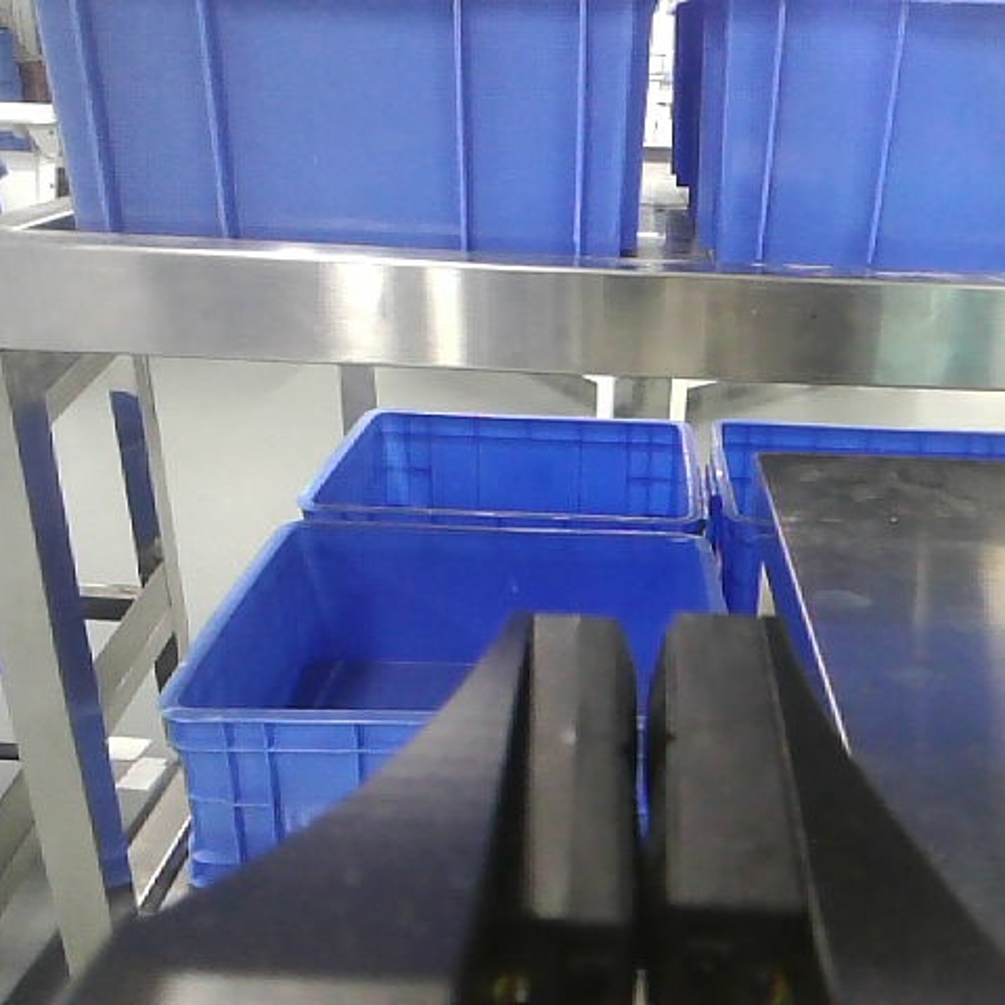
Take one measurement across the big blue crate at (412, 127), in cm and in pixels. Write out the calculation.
Physical size: about 32.0 cm
Opposite edges: (61, 127), (641, 127)
Apparent size = 641 - 61 = 580 px
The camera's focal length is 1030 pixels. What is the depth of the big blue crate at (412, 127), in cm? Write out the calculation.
Distance from the camera = focal length * physical size / apparent size = 1030 * 32.0 / 580 = 56.8 cm
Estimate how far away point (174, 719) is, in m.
0.747
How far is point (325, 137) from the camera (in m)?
0.575
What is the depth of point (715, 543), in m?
1.165
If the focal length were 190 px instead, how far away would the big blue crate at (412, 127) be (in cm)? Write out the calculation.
Distance from the camera = focal length * physical size / apparent size = 190 * 32.0 / 580 = 10.5 cm
